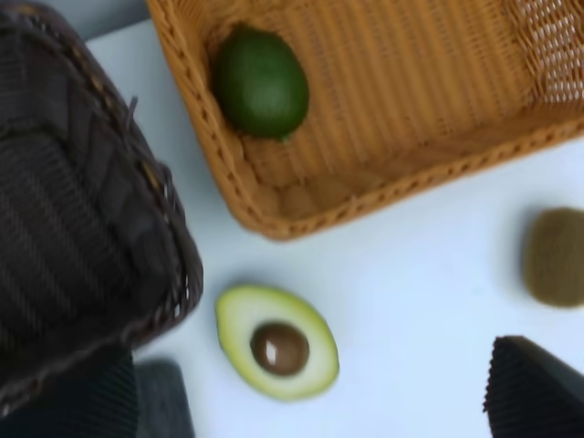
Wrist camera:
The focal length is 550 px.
What's the halved avocado at [277, 341]'s width?
65 millimeters
What's the green avocado at [261, 83]'s width?
68 millimeters
What's the z-distance of the halved avocado at [277, 341] from the camera?
354 millimeters
